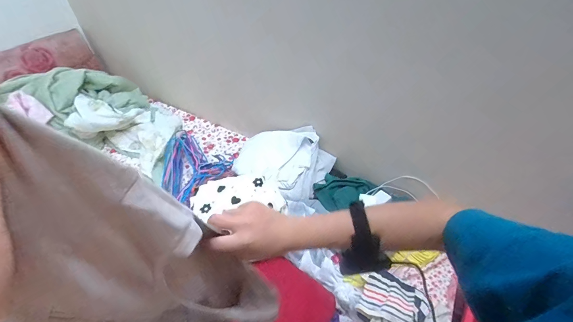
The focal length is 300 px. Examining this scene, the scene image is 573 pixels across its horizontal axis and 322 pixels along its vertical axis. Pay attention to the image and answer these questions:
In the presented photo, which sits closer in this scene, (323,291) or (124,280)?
(124,280)

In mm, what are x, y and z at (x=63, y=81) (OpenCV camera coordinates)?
(-933, -333, 1245)

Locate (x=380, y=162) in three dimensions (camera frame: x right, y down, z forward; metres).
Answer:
(0.316, 0.006, 0.999)

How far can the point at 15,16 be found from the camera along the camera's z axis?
145.8 cm

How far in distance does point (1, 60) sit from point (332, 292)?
1642mm

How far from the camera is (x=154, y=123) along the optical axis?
52.56 inches

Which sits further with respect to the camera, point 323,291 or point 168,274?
point 323,291

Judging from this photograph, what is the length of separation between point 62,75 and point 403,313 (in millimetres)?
1514

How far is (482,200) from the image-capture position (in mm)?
881

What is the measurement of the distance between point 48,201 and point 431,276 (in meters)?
0.890

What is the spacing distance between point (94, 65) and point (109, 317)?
173.6 centimetres

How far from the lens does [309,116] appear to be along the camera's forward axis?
3.413 feet

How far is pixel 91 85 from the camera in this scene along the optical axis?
130.9 centimetres

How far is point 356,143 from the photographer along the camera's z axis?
0.983 metres

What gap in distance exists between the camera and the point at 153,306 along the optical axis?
277 mm

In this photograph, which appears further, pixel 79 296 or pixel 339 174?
pixel 339 174

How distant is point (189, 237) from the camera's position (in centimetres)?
22.9

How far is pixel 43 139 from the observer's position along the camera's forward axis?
142 millimetres

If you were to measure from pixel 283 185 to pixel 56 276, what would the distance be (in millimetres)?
789

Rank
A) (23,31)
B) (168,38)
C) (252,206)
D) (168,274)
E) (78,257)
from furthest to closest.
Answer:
(23,31) > (168,38) > (252,206) > (168,274) > (78,257)

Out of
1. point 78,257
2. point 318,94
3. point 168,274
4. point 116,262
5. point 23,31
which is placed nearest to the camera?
point 78,257

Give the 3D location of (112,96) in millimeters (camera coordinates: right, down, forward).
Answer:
(-753, -278, 1285)

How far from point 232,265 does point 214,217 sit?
9.9cm
